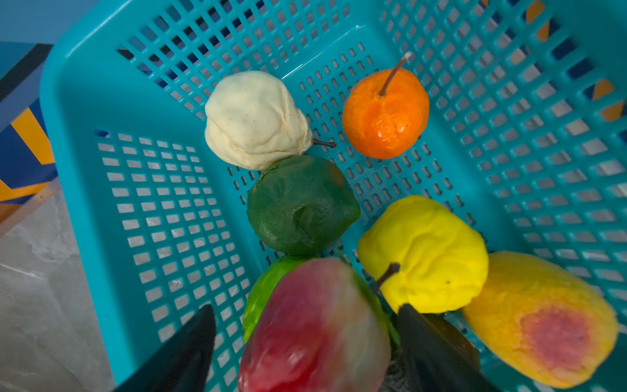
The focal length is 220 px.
- if the hand moves 2.9cm straight ahead, does it still fall short of the dark green fruit at (301, 204)
= yes
- from the fingertips, is the red-green toy fruit at (315, 326) under 4cm away
= yes
- To get my fingers lined up with the cream-white knobbly fruit at (254, 119), which way and how far do I move sideways? [cm]
= left 3.7
- how far left-right is the dark green fruit at (301, 204) relative to the hand
[cm]
= left 0.4
- Distance from the end of the fingers to the orange fruit at (385, 115), please. [cm] Leave out the unit.
= 12.3
- Check whether the lumpy yellow fruit at (423, 254) sits less than 3.6cm away from the jaw tips.
= no
- Along the approach direction, how far is the yellow-red peach at (543, 322) past the fingertips? [cm] Leave out the unit.
= 1.1
